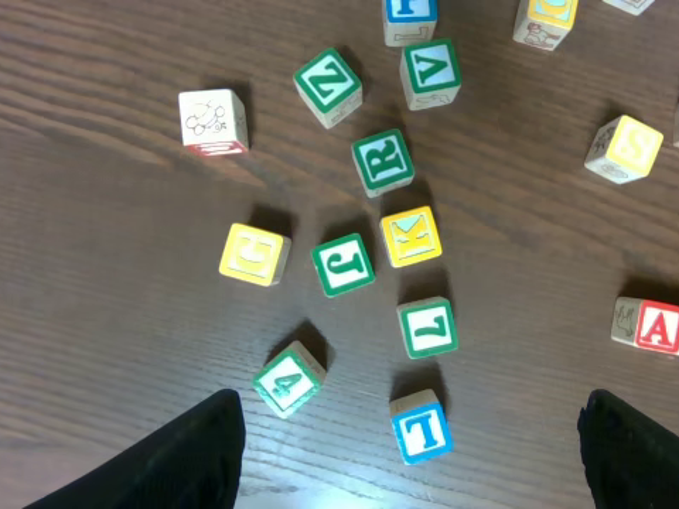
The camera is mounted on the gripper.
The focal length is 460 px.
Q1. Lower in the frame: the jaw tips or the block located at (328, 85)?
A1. The jaw tips

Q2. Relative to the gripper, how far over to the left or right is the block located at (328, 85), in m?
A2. Left 0.046 m

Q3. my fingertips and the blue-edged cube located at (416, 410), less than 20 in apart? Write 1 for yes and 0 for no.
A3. 1

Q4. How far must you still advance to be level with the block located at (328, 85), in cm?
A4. 21.1 cm

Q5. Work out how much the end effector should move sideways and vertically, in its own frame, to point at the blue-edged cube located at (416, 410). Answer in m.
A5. Right 0.005 m and down 0.127 m

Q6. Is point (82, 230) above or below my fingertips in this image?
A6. Above

